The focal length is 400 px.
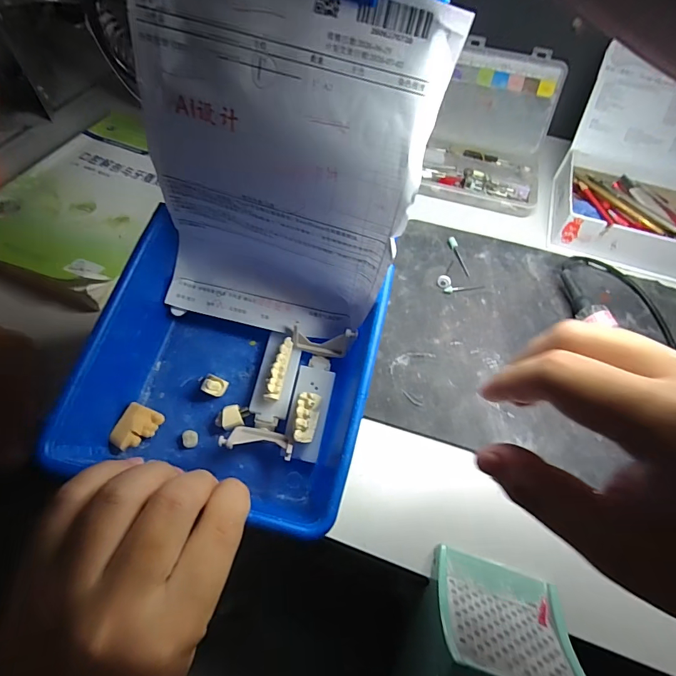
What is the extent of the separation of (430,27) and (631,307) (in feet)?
1.174

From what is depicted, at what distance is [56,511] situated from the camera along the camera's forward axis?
0.161 m

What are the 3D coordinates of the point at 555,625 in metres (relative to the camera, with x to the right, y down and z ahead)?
(0.127, 0.167, 0.232)

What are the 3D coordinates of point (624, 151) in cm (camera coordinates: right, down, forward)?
(34.4, -22.4, 47.9)

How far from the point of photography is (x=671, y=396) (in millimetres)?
125

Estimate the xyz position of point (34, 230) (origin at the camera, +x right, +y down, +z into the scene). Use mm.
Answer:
(-290, -103, 380)

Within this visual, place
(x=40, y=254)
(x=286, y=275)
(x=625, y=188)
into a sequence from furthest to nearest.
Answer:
(x=625, y=188), (x=40, y=254), (x=286, y=275)

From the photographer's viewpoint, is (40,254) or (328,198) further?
(40,254)

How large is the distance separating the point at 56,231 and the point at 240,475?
307 millimetres

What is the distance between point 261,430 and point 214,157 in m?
0.166

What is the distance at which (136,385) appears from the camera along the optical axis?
266mm

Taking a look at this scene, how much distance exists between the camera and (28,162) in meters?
0.452

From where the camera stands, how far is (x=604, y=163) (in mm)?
497

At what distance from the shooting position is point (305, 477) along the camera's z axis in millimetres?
265

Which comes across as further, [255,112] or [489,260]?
[489,260]

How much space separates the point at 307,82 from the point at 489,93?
44.2 centimetres

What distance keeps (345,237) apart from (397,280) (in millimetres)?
179

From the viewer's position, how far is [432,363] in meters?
0.342

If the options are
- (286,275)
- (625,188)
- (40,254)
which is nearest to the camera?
(286,275)

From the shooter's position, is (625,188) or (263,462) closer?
(263,462)

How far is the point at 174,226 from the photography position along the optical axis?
0.265 metres

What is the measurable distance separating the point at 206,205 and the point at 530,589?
313 millimetres

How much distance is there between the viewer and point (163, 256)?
0.263 metres
